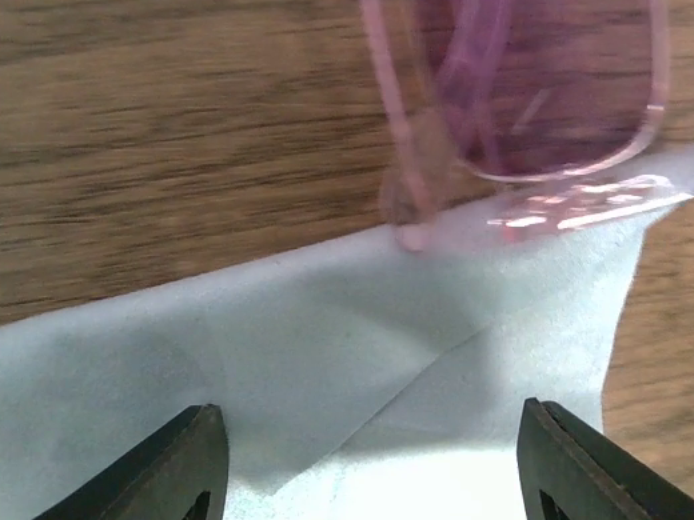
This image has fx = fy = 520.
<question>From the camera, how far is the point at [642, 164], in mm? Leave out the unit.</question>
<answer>101</answer>
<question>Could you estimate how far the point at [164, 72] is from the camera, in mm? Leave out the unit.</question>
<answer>86</answer>
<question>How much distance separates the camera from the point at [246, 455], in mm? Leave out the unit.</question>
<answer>102</answer>
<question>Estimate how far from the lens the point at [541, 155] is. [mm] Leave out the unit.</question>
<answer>98</answer>
